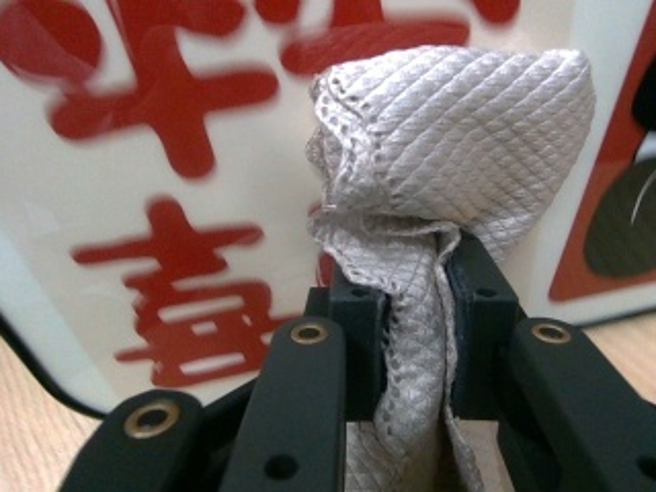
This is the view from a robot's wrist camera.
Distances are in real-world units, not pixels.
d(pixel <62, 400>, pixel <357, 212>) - 4.9 in
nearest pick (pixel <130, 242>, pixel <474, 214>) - Pixel <474, 214>
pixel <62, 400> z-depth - 5.8 in
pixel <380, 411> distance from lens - 3.2 in
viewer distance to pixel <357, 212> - 3.4 in
